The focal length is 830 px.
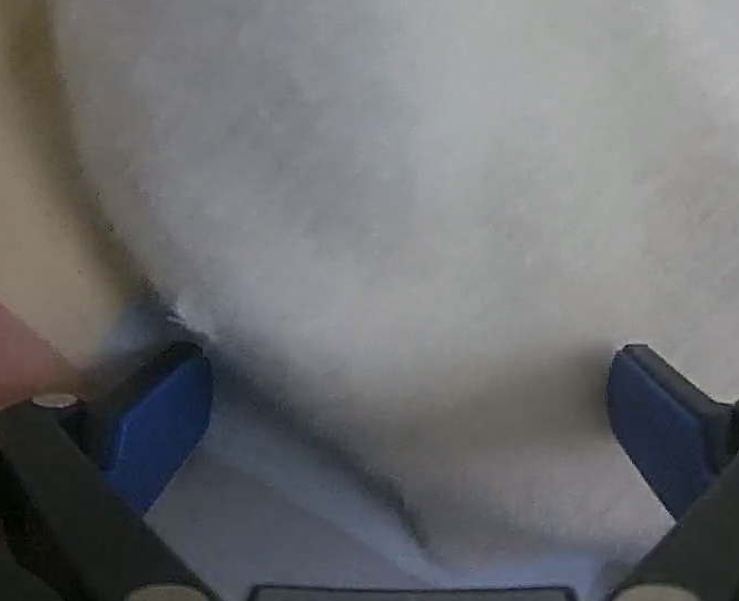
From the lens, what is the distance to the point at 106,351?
0.516ft

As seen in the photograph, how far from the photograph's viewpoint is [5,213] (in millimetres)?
147

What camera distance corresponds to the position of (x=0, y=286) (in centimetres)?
14.5

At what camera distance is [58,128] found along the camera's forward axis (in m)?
0.156

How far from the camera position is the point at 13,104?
0.150 m

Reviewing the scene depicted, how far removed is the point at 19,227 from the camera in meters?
0.149
